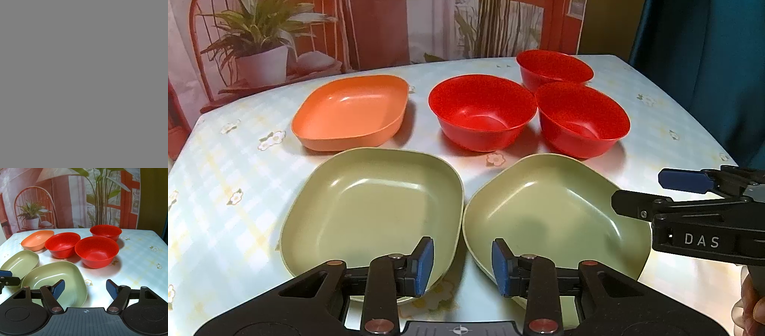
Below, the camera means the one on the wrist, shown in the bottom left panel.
Let me know the depth of the surface at column 123, row 273. (Unit: cm)
Answer:
around 23.6 cm
I'd like the distance from the camera to the orange plate at column 37, row 239. (Unit: cm)
Answer:
around 44.0 cm
If I'm looking through this camera, how far away is the table at column 148, row 266 (cm)?
Answer:
around 24.4 cm
What's the straight distance from the surface at column 123, row 273 over to the table at column 148, row 266 (cm)?
Answer:
around 9.1 cm
